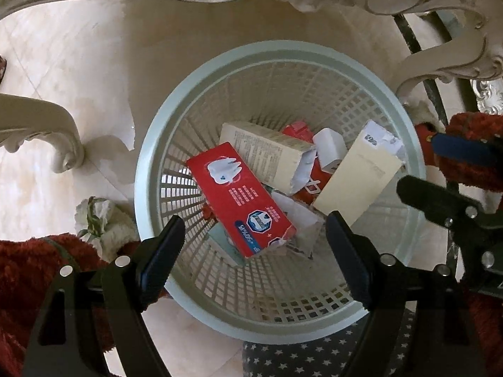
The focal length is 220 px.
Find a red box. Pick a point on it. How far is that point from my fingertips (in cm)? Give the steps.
Where the fingertips would meet: at (254, 219), depth ≈ 13.1 cm
Red box: at (251, 218), depth ≈ 16.6 cm
Ahead = object depth - fingertip depth = 16.6 - 13.1 = 3.5 cm
Right of the fingertips ≈ -0.2 cm
Down from the fingertips ≈ 0.8 cm
Straight-line distance = √(ahead² + right² + down²) = √(3.5² + (-0.2)² + 0.8²) = 3.6 cm
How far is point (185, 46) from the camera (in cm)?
38.2
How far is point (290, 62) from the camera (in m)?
0.166
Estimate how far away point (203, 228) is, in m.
0.198
